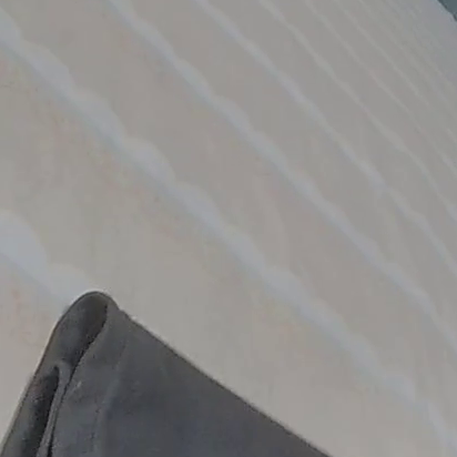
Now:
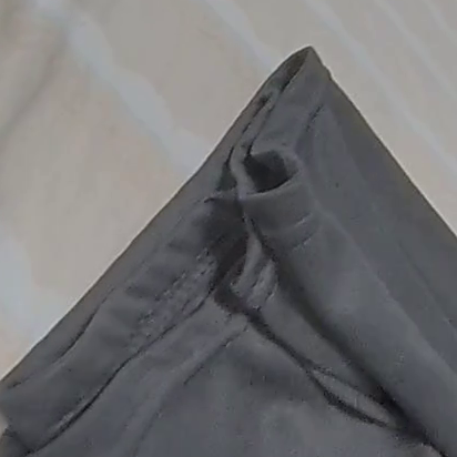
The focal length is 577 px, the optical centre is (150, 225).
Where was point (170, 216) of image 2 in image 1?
out of view
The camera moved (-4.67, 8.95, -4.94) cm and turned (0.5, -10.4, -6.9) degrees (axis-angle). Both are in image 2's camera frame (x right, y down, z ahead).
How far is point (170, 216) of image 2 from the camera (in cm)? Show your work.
In image 1: out of view, so can't triangulate
Estimated depth ≈ 17.4 cm
